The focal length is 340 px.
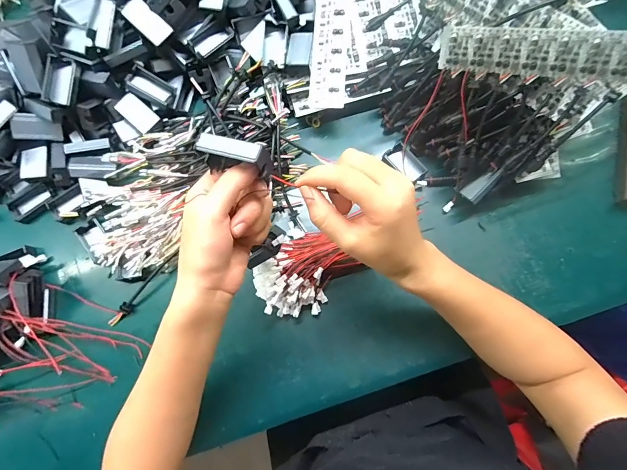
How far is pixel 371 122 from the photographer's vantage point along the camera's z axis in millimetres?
459

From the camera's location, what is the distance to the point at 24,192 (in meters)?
0.434

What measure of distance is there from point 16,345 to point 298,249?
329 mm

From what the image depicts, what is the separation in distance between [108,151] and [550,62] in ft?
1.617

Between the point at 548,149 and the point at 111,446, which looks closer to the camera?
the point at 111,446

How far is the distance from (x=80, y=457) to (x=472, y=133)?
550mm

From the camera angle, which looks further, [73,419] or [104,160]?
[104,160]

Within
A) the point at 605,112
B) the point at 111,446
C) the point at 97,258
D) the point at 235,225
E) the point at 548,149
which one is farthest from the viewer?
the point at 605,112

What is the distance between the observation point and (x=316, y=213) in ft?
0.847

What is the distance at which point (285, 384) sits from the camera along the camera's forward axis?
14.97 inches

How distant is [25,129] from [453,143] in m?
0.505

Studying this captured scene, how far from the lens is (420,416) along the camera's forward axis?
1.405 ft

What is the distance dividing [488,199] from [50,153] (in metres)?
0.544

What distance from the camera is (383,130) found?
0.453 meters

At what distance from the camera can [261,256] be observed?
361 millimetres

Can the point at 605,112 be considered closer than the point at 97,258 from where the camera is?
No

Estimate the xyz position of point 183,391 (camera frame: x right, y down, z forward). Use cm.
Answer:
(-10.9, 13.1, 28.7)

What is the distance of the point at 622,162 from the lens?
0.436 meters

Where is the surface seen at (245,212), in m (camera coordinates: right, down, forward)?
(-0.053, -0.018, 0.264)

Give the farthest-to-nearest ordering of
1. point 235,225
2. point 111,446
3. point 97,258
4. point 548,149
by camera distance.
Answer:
1. point 97,258
2. point 548,149
3. point 111,446
4. point 235,225

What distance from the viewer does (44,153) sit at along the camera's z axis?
427mm

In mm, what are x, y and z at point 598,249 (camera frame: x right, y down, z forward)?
(347, 17, 415)

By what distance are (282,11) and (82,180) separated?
1.035ft
